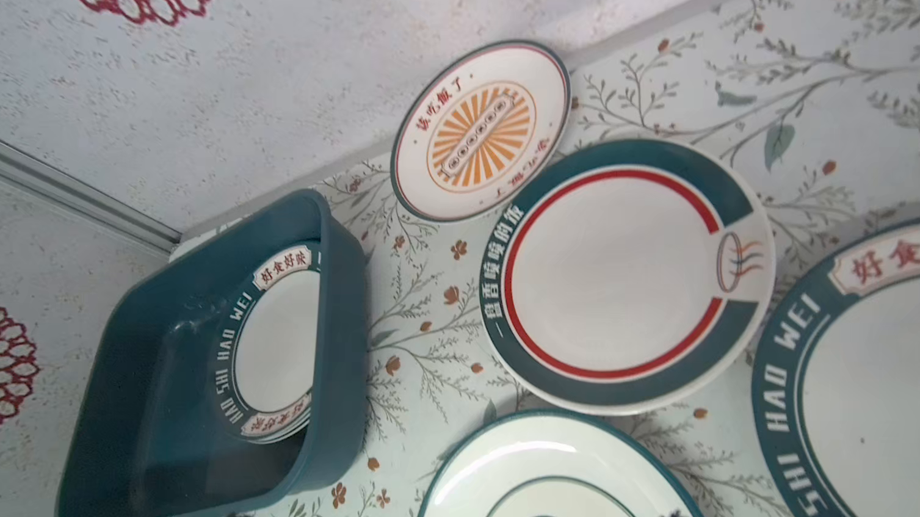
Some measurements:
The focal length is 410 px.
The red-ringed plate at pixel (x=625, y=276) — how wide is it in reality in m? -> About 0.177 meters
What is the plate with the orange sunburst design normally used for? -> Serving food.
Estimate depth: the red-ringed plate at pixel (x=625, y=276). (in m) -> About 0.273 meters
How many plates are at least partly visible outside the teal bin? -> There are four plates outside the bin.
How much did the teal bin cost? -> Can't tell from the photo.
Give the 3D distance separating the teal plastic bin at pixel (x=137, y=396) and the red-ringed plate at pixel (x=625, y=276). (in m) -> About 0.541 meters
